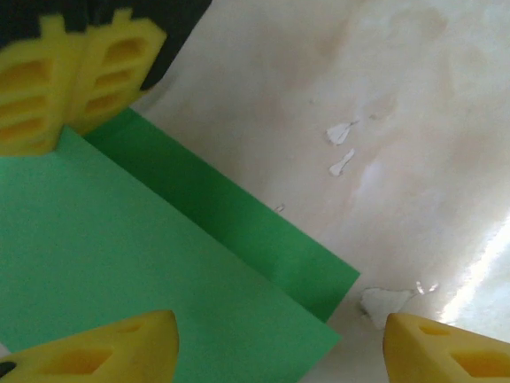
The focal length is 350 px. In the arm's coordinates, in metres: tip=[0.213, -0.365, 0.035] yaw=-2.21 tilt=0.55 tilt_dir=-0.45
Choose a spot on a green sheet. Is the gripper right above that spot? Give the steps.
Green sheet: at (313, 277)
Where the gripper would land: (288, 311)
Offset right in the image ~ 0.009 m
Offset up in the image ~ 0.012 m
Image right, in the arm's axes = (cos(yaw), sin(yaw)) = (cos(-2.21), sin(-2.21)) = (-0.597, -0.803)
Image up, in the arm's axes = (-sin(yaw), cos(yaw)) = (0.803, -0.597)
Move = offset right * image right + offset up * image up = 0.009 * (-0.597, -0.803) + 0.012 * (0.803, -0.597) = (0.004, -0.014) m
Goal = tip + move = (0.213, -0.365) + (0.004, -0.014) = (0.217, -0.379) m
Distance to move = sqrt(0.004**2 + (-0.014)**2) = 0.015 m
Lined up (within 0.02 m)? 0.015 < 0.02, so yes
